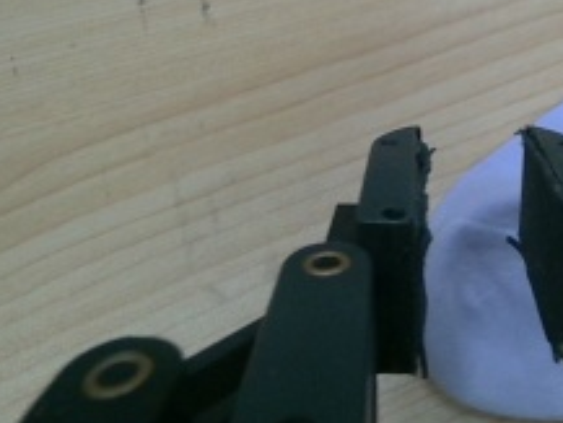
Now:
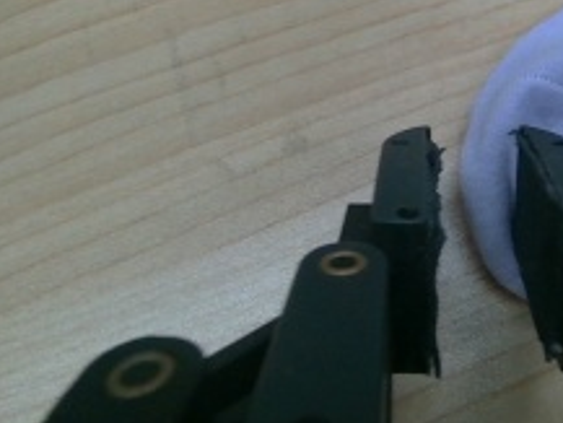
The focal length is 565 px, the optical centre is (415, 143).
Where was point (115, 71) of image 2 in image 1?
[128, 210]
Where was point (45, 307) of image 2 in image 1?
hidden
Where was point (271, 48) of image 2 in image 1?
[256, 187]
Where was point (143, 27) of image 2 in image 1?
[152, 171]
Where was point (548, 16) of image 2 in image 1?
[484, 154]
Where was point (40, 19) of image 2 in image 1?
[66, 166]
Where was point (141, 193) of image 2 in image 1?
[147, 316]
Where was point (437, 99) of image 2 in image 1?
hidden
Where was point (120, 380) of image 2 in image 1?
on the gripper
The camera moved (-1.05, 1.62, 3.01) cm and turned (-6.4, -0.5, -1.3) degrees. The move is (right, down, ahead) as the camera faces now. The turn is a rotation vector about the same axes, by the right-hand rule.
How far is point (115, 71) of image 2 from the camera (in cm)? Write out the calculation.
Match in image 1: (128, 210)
Lens distortion: small
Corrected for the turn = (128, 210) rotated by (6.4, 0.5, 1.3) degrees = (135, 140)
Disparity in y = 140 - 71 = 69 px
Pixels from centre = 140 - 143 = -3 px
Depth = (focal length * move down - pixels from centre * move ahead) / disparity = (565 * 1.62 - (-3) * 3.01) / 69 = (915.3 - (-9.03)) / 69 = 924.33 / 69 = 13.4 cm
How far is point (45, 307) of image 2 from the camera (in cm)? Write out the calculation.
Match in image 1: hidden, so can't triangulate
Estimated depth ≈ 10.9 cm
